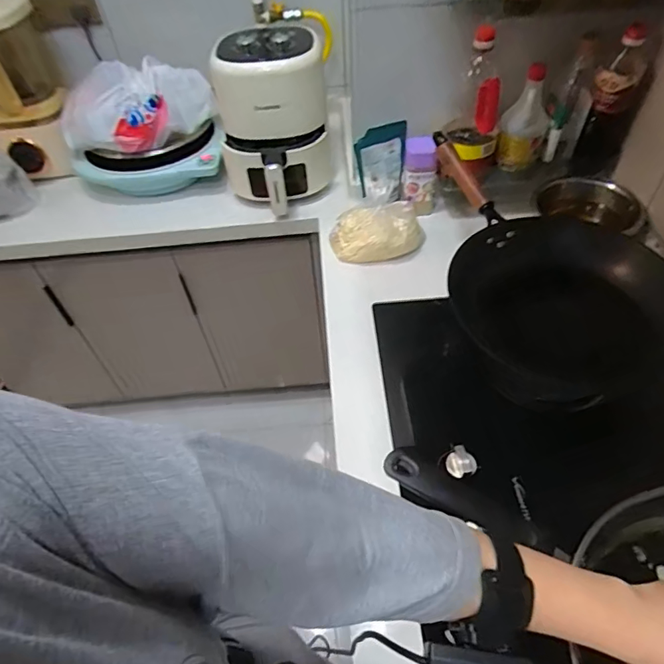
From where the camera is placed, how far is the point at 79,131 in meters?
0.994

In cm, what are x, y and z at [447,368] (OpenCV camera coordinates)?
(20.3, 6.3, 82.9)

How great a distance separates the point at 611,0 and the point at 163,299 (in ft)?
3.543

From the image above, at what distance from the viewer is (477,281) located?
785 millimetres

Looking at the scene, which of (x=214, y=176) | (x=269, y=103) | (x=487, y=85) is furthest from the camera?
(x=214, y=176)

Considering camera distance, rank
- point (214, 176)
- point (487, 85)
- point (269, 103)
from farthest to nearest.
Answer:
point (214, 176)
point (269, 103)
point (487, 85)

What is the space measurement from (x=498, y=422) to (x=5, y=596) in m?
0.754

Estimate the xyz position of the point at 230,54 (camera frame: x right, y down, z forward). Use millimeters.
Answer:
(-193, -528, 904)

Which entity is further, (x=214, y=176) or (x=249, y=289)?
(x=249, y=289)

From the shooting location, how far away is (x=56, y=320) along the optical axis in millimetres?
1221

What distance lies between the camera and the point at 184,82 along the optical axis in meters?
0.995

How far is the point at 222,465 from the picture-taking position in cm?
27.6

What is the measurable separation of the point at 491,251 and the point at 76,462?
27.30 inches

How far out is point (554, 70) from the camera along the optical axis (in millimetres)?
825

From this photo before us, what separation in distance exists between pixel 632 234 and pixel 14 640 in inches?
38.42

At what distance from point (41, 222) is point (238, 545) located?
3.348ft

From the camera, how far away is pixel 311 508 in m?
0.294

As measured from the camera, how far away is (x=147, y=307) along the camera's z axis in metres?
1.230

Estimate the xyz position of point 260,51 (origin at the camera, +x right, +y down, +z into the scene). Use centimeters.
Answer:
(-13.7, -53.7, 90.8)

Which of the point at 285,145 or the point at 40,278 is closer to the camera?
the point at 285,145

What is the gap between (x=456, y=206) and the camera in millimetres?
1100

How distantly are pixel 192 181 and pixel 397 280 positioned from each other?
0.506 m
